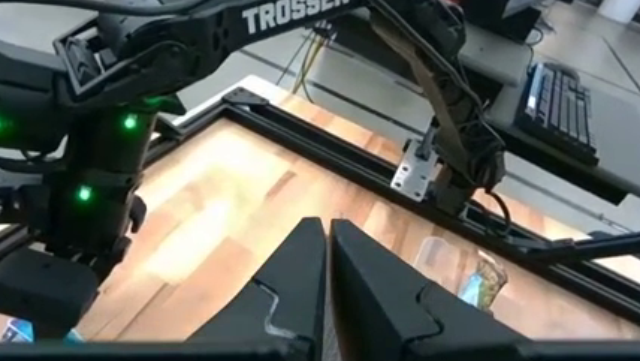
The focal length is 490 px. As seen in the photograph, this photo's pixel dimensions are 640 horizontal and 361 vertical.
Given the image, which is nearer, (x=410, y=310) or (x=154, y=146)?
(x=410, y=310)

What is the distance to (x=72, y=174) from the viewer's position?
1.053ft

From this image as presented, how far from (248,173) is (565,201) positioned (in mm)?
2417

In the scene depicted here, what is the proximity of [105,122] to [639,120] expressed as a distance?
1.269 metres

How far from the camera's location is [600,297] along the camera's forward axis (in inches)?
27.06

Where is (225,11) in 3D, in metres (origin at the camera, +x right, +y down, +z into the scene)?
(-0.064, -0.113, 0.314)

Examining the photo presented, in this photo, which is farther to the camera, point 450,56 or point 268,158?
point 268,158

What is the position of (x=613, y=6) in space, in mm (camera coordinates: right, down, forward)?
(2963, -1766, 5025)

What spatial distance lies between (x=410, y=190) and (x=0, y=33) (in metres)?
2.417

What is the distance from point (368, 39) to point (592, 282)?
0.620 meters

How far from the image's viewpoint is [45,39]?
7.690 feet

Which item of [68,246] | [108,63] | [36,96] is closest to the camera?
[36,96]

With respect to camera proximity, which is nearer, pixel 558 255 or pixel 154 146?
pixel 154 146

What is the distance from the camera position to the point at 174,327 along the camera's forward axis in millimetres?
439

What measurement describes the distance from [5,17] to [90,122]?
2.703m

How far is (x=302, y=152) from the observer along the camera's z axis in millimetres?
740

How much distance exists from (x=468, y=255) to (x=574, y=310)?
14.7 cm

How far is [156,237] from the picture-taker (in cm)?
51.5

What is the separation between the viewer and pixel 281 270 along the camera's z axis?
0.079m

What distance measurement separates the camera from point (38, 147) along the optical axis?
294mm

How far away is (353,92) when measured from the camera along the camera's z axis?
310.9 cm

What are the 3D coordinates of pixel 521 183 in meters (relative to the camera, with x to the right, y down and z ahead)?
(1.053, 0.011, 2.647)

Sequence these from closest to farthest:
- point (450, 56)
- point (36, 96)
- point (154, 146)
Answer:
point (36, 96) < point (450, 56) < point (154, 146)
